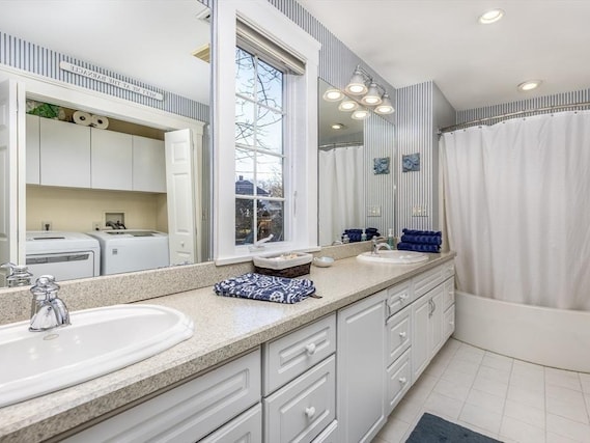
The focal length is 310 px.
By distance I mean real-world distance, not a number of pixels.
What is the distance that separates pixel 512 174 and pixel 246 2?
2476 millimetres

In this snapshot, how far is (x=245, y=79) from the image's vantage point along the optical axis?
5.27 ft

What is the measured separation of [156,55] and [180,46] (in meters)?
0.13

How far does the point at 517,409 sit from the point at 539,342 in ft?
2.80

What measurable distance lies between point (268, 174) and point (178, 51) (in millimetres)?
707

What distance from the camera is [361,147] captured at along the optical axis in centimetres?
255

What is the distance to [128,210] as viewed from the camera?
1114mm

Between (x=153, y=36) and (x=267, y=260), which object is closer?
(x=153, y=36)

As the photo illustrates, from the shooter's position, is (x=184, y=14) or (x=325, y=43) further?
(x=325, y=43)

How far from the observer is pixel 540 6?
1.75 meters

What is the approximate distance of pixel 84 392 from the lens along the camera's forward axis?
523mm

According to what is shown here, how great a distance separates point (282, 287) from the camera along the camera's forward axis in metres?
1.15

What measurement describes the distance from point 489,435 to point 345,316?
1.20 meters

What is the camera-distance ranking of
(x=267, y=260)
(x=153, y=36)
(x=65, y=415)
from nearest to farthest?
(x=65, y=415) < (x=153, y=36) < (x=267, y=260)

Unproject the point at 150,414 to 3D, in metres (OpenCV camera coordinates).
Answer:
(-0.28, 0.38, 0.62)

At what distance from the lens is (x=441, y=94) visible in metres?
2.97

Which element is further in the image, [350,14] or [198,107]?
[350,14]

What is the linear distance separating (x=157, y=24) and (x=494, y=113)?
11.6ft

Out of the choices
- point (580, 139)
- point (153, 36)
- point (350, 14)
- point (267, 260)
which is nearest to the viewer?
point (153, 36)

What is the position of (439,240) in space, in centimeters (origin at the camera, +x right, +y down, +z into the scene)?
(118, 15, 245)

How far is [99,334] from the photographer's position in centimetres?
87

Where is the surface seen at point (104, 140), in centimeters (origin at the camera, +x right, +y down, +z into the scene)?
(-64, -27, 106)

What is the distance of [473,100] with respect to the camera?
3188mm
